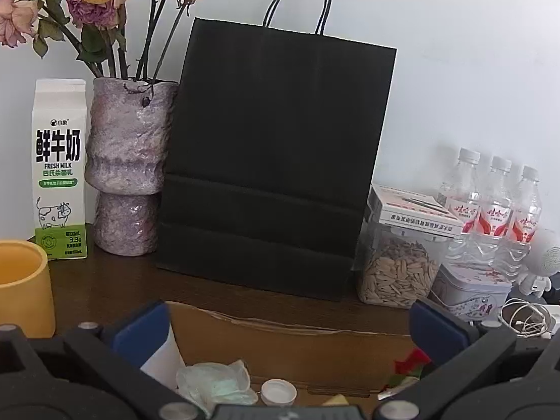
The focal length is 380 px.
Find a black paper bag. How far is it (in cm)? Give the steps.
Location: (276, 123)
Opposite edges: (175, 105), (377, 146)
Size in pixels = sqrt((377 - 175)^2 + (146 - 105)^2) = 206 px
Real size: about 25.0 cm
Distance = focal length * real size / size in pixels = 380 * 25.0 / 206 = 46.1 cm
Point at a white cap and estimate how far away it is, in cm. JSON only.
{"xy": [498, 162], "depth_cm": 52.5}
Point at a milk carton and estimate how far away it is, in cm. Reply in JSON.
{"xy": [60, 108], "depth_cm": 38.5}
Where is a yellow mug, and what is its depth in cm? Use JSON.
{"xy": [4, 292], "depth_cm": 23.7}
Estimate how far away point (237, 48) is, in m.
0.42
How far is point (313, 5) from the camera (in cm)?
49.1
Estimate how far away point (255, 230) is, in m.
0.47
